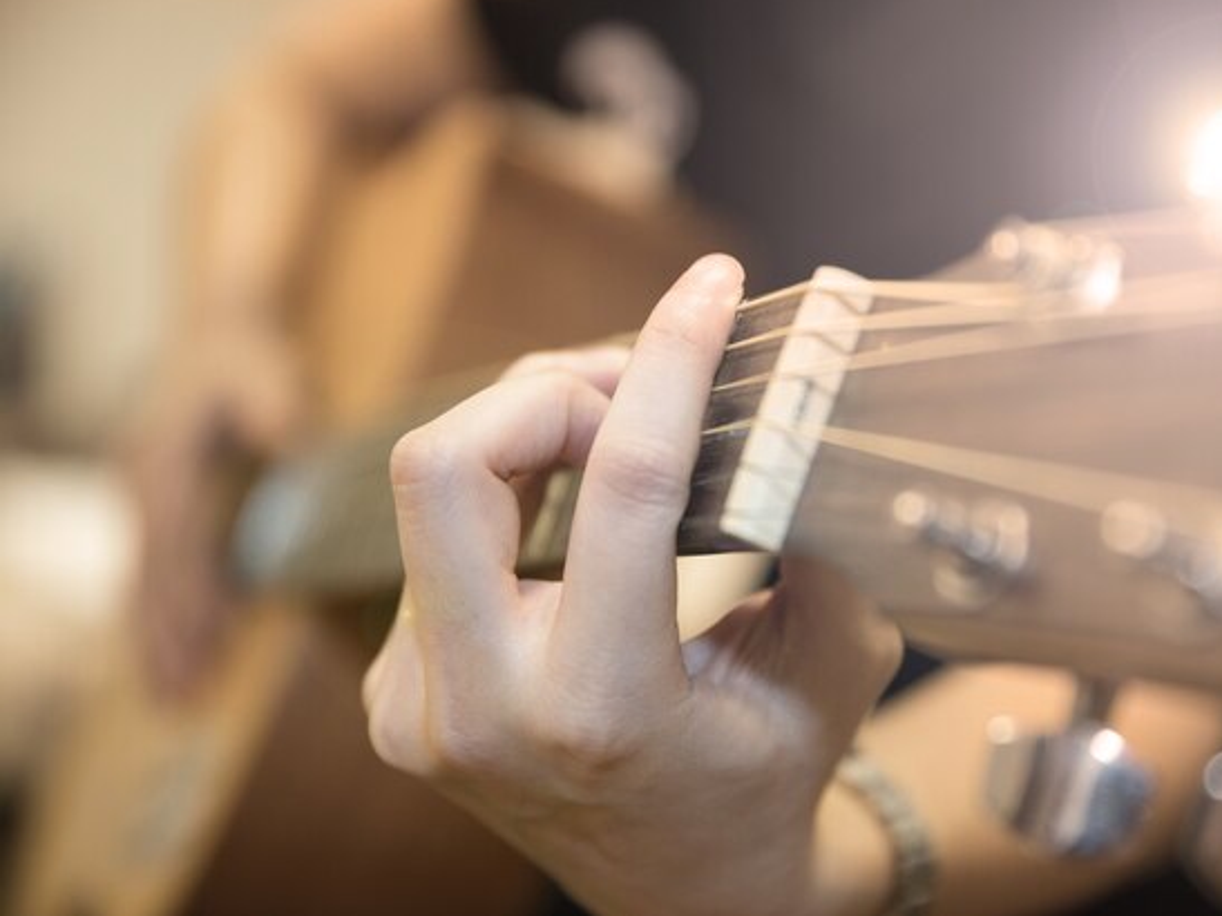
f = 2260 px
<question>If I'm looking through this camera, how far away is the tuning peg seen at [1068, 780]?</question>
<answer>0.28 m, roughly.</answer>
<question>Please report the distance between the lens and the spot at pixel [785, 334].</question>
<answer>Roughly 0.28 m from the viewpoint.</answer>
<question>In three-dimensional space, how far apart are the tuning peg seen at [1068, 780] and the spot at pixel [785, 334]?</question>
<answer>Around 0.07 m, point to point.</answer>
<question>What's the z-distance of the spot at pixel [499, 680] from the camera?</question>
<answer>0.30 m from the camera.</answer>
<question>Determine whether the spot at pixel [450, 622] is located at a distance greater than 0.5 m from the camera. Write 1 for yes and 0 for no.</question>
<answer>0</answer>
